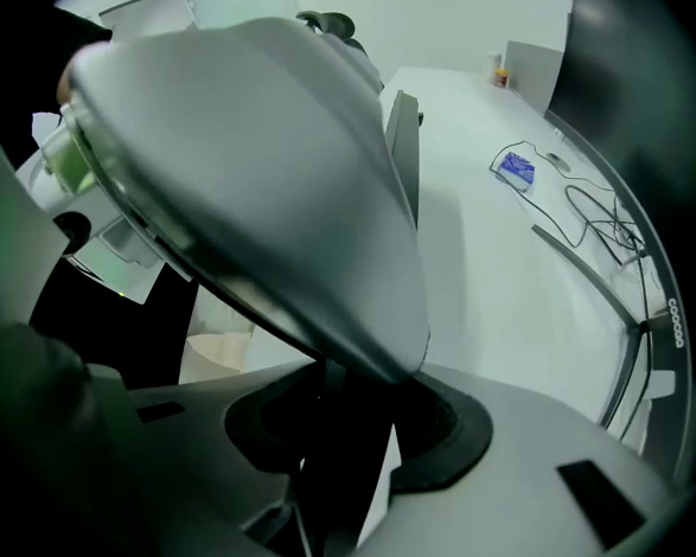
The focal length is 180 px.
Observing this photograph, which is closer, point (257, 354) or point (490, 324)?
point (490, 324)

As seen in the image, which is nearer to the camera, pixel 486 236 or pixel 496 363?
pixel 496 363

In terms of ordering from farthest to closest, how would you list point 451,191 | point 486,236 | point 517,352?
point 451,191 > point 486,236 > point 517,352

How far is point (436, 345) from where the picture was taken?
0.150m

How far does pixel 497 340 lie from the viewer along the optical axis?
13.5 centimetres

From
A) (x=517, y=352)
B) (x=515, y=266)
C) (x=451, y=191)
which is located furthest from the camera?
(x=451, y=191)

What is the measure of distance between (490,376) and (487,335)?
0.038m

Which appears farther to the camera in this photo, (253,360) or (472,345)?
(253,360)

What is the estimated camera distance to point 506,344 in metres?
0.130

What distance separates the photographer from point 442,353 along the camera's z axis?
0.477 feet

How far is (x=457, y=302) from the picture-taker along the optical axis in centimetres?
15.9

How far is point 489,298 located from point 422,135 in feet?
1.129

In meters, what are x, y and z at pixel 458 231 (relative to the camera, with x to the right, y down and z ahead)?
(0.132, -0.056, 0.188)

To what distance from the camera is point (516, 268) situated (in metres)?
0.153

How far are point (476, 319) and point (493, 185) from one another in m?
0.212

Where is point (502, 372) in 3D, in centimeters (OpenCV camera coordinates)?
(14.1, 9.0, 12.3)

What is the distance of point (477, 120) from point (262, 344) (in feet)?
2.077

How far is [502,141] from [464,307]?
1.282 feet

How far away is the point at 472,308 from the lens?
153 millimetres

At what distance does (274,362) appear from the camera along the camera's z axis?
0.580 feet

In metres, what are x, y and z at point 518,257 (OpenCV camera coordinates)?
(0.198, -0.022, 0.156)

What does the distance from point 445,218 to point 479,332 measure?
0.140 meters

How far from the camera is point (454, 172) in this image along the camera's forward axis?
0.228m
